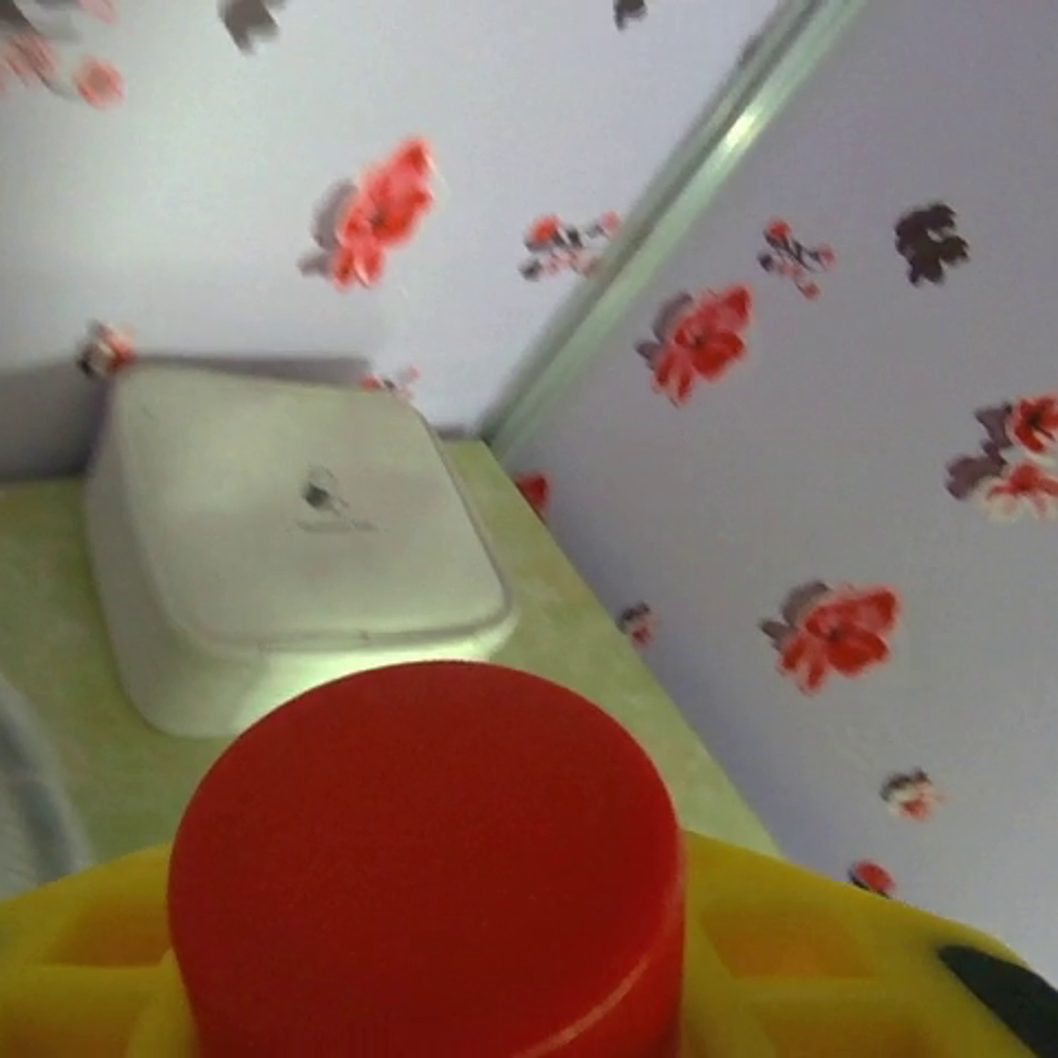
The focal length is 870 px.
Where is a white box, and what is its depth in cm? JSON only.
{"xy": [285, 538], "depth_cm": 53.5}
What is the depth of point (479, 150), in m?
0.600
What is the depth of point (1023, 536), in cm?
61.2
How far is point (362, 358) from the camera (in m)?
0.713
